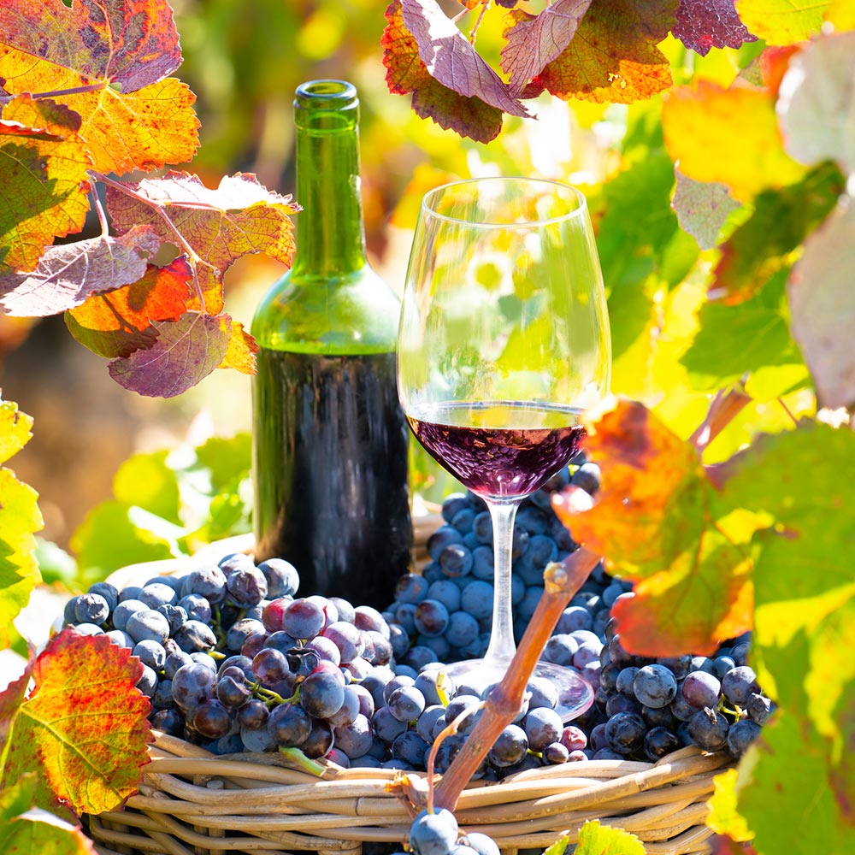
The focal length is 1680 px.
[INFO] the dark purple grape @ [192, 686] range from camera: 67 cm.
[INFO] estimated 3D distance, the dark purple grape @ [192, 686] to the wine bottle @ [329, 384]: 21 cm.
[INFO] the dark purple grape @ [192, 686] - width: 2 cm.
[INFO] the wine glass estimated length: 23 cm.
[INFO] the wine bottle @ [329, 384] aperture needed: 7 cm.
[INFO] the wine glass physical width: 9 cm.
